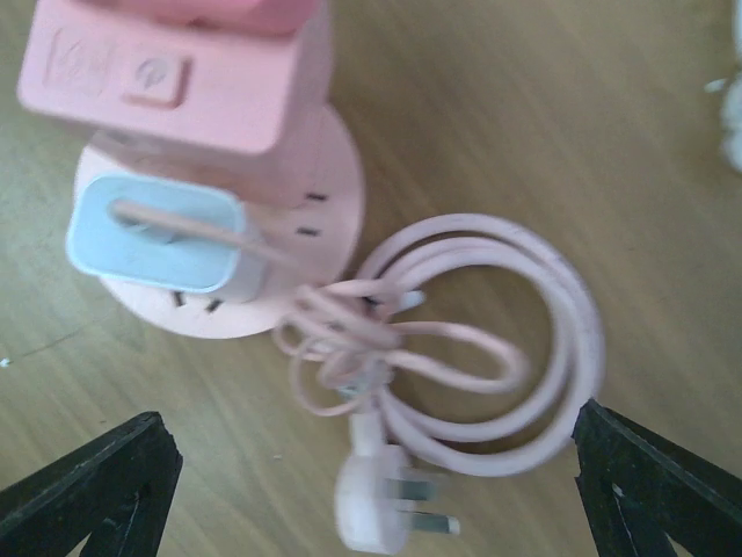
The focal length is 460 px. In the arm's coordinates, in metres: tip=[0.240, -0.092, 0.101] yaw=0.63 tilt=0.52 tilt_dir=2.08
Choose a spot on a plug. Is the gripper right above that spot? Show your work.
Plug: pixel (379, 492)
Where the gripper would land: (363, 388)
Offset right in the image ≈ 0.006 m
Offset up in the image ≈ -0.037 m
Image right, in the arm's axes = (cos(yaw), sin(yaw)) = (cos(0.63), sin(0.63)) = (0.808, 0.589)
Image up, in the arm's axes = (-sin(yaw), cos(yaw)) = (-0.589, 0.808)
Move = offset right * image right + offset up * image up = 0.006 * (0.808, 0.589) + (-0.037) * (-0.589, 0.808) = (0.027, -0.026) m
Target = tip + move = (0.240, -0.092) + (0.027, -0.026) = (0.267, -0.118) m
Distance to move = sqrt(0.027^2 + (-0.026)^2) = 0.037 m
Lined up (within 0.02 m)? 0.037 >= 0.02, so no
